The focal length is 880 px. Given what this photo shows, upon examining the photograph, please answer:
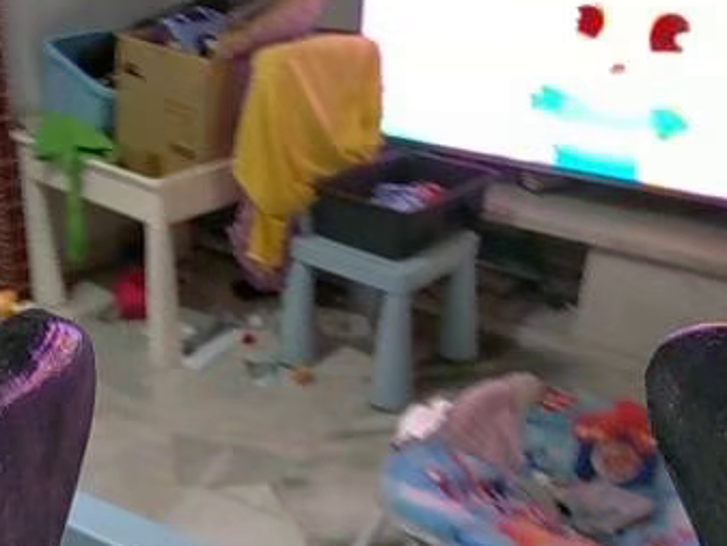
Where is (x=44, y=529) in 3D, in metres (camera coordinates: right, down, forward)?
(-0.032, 0.026, 0.085)

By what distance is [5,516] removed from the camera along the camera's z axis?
7.1 centimetres

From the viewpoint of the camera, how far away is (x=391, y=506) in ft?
2.931

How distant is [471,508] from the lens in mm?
933

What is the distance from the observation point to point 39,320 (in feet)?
0.324

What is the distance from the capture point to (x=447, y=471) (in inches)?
39.75

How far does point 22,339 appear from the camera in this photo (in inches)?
3.52

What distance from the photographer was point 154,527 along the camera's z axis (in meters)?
0.402

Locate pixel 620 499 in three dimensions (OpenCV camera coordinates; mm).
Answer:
(340, 303, 1192)

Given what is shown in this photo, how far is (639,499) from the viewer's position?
1194 mm

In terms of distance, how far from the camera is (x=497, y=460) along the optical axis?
3.834ft

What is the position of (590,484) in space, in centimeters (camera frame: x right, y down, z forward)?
(30.8, 29.0, 122.2)
